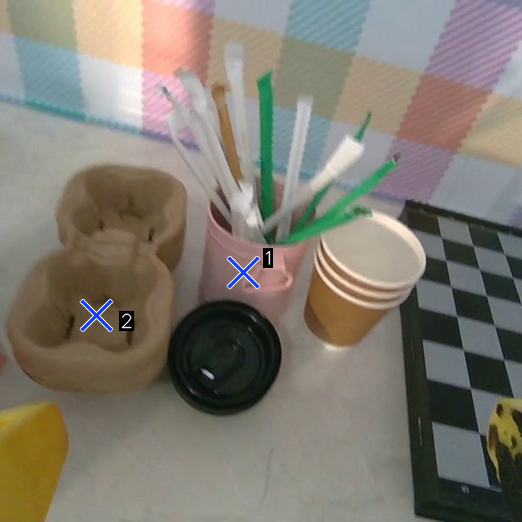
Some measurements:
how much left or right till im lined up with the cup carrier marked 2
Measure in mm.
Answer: Left by 141 mm.
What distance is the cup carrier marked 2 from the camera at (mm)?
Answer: Around 338 mm.
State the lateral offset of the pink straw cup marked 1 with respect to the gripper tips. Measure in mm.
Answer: Left by 25 mm.
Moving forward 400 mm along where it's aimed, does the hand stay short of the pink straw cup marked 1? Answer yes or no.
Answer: No.
